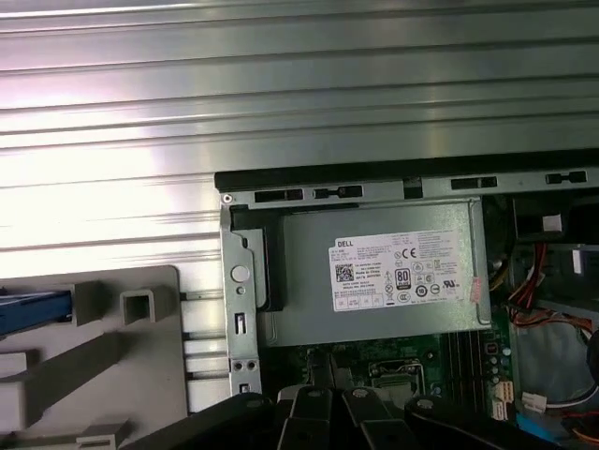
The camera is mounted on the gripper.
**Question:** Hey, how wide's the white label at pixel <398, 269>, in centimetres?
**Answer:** Probably around 4.2 centimetres.

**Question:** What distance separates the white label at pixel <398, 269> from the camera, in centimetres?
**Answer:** 21.8 centimetres from the camera.

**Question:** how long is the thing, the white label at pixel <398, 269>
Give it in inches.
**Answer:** Estimated 3.0 inches.

